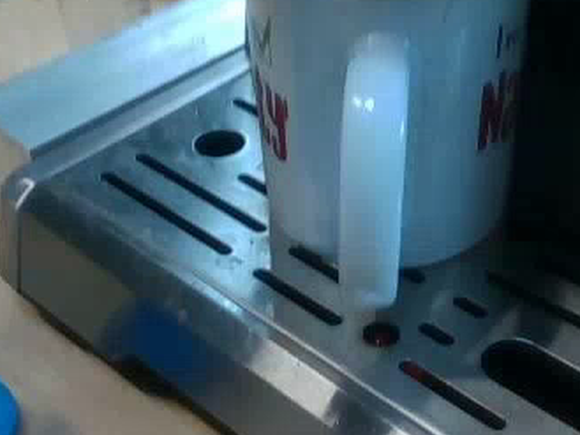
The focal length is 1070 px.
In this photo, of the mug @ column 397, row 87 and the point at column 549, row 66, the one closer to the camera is the mug @ column 397, row 87.
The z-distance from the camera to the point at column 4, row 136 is 42 cm.
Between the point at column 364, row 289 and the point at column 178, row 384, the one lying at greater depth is the point at column 178, row 384.
